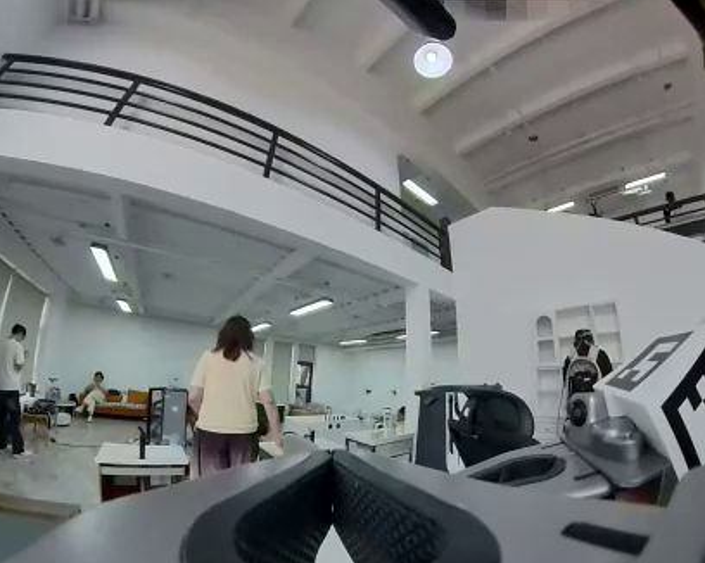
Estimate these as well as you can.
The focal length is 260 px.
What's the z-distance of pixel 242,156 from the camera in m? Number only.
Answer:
2.38
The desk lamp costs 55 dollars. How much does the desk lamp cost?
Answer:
The desk lamp costs 55 dollars.
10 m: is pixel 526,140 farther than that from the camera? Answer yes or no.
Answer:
No
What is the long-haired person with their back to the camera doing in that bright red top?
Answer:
The top is pale yellow, not red.
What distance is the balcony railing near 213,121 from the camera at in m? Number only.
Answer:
2.34
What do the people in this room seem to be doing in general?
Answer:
Standing or sitting around a workspace
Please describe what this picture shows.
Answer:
A wide-angle view of a bright, high-ceilinged indoor space with an upper level, several people, tables and equipment, and dark gripper parts in the foreground.
